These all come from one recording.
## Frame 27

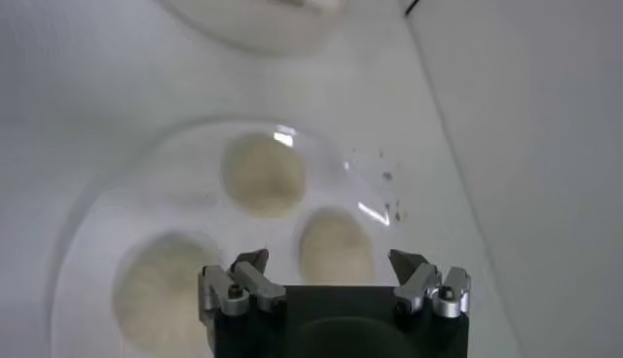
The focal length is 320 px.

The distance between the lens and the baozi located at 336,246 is 35 cm.
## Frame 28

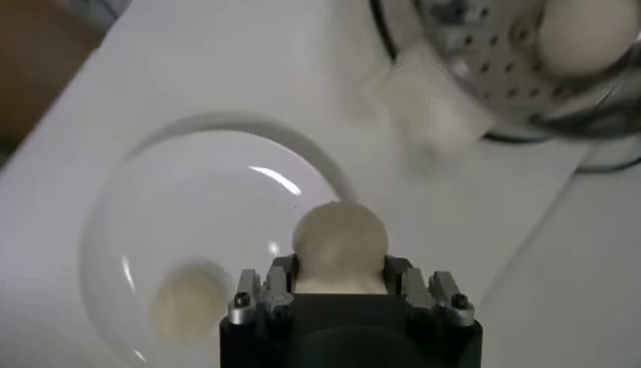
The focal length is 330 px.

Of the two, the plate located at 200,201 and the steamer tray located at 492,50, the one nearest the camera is the steamer tray.
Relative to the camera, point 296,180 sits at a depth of 39 cm.
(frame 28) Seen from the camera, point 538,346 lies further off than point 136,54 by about 11 cm.
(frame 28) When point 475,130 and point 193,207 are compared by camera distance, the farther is point 193,207.
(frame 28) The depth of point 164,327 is 39 cm.
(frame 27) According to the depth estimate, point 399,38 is 47 cm from the camera.
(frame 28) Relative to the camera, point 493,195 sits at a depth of 45 cm.
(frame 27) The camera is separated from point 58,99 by 27 cm.
